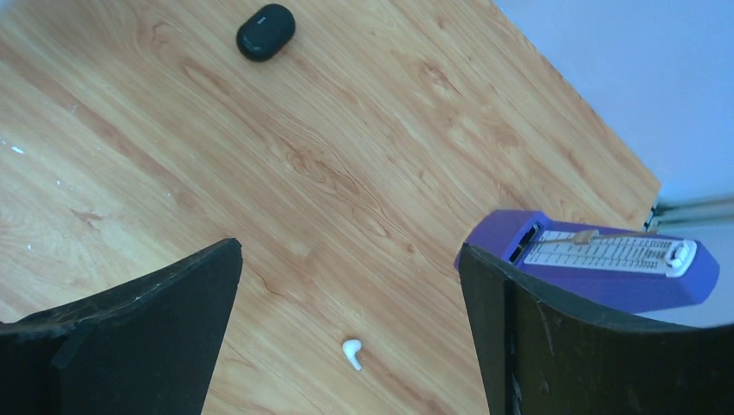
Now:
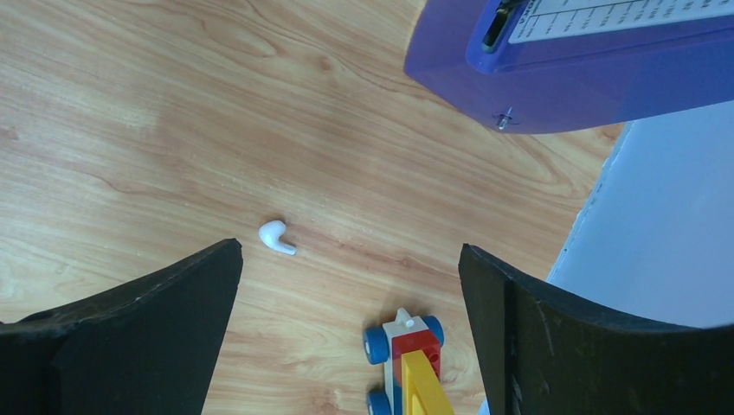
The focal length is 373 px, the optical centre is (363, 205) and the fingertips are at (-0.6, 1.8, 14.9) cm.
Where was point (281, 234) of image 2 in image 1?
[357, 351]
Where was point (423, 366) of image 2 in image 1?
out of view
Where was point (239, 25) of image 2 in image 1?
[371, 216]
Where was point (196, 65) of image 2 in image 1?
[342, 230]
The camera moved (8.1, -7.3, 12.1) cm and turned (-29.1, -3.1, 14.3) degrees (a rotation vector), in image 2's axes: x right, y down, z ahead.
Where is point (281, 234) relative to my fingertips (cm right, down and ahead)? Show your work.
In image 1: (357, 351)
Lens distortion: small
With the camera's turn undone = (357, 351) rotated by (29.1, 3.1, -14.3) degrees = (388, 151)
Shift in x = 388 - 281 = 107 px
Pixels from centre = 388 - 363 = 25 px
Depth = (focal length * move right - pixels from centre * move ahead) / shift = (373 * 8.1 - 25 * 12.1) / 107 = (3021.3 - 302.5) / 107 = 2718.8 / 107 = 25.4 cm
Right of the camera = (x - centre x) * depth / focal length = (281 - 363) * 25.4 / 373 = -5.6 cm
Down from the camera = (y - centre y) * depth / focal length = (234 - 205) * 25.4 / 373 = 2.0 cm
From the fingertips = (right, down, depth) - fingertips = (-5.6, 2.0, 25.4) - (-0.6, 1.8, 14.9) = (-5.0, 0.2, 10.5) cm
Would closing now pinch that exact spot? no
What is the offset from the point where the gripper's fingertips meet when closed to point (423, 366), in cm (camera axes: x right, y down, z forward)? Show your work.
In image 1: out of view, so can't triangulate
Estimated depth ~ 25.1 cm
Right of the camera = (x - centre x) * depth / focal length = (423 - 363) * 25.1 / 373 = 4.0 cm
Down from the camera = (y - centre y) * depth / focal length = (366 - 205) * 25.1 / 373 = 10.8 cm
From the fingertips = (right, down, depth) - fingertips = (4.0, 10.8, 25.1) - (-0.6, 1.8, 14.9) = (4.6, 9.0, 10.2) cm
Would closing now pinch that exact spot? no
